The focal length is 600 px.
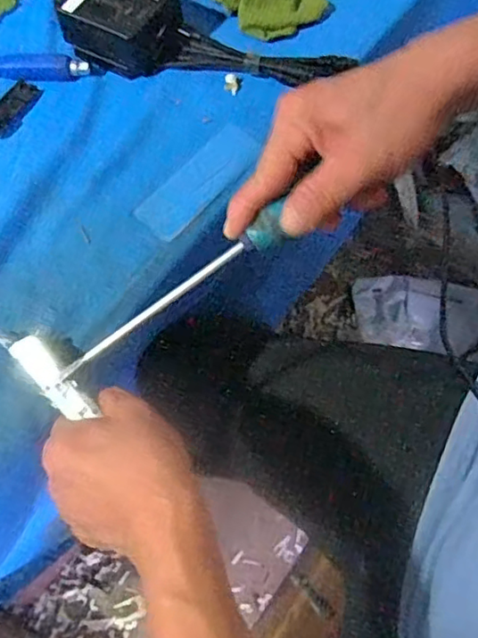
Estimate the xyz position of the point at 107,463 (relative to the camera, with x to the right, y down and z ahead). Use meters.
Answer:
(-0.071, 0.077, 0.342)

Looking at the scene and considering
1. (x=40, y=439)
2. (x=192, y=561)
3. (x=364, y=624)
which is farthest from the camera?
(x=364, y=624)

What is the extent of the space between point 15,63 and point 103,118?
0.09m

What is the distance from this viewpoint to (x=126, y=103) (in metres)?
0.49

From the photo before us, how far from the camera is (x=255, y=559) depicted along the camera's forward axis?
3.124 ft

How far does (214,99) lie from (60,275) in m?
0.20

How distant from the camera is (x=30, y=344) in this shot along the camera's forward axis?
1.251 ft

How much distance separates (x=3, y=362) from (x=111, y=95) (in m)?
0.24

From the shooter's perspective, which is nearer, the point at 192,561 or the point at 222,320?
the point at 192,561

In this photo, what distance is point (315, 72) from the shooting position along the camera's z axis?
1.582ft

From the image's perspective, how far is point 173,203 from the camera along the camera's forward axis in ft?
1.49

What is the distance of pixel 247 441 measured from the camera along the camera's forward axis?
528 millimetres

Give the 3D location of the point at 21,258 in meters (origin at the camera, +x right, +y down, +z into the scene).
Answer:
(-0.155, -0.046, 0.437)

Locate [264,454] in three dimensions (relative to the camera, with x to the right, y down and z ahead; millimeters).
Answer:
(23, 113, 526)

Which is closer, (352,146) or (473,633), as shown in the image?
(352,146)

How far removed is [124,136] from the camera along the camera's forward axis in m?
0.48

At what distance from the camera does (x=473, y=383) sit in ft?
1.57

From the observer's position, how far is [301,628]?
1.737 ft

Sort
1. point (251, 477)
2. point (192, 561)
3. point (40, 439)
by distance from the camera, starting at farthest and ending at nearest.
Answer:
1. point (251, 477)
2. point (40, 439)
3. point (192, 561)

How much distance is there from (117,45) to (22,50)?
8.3 centimetres

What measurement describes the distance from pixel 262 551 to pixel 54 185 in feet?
2.29

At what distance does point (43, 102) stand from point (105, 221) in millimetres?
128

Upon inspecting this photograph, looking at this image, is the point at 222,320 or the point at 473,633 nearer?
the point at 473,633
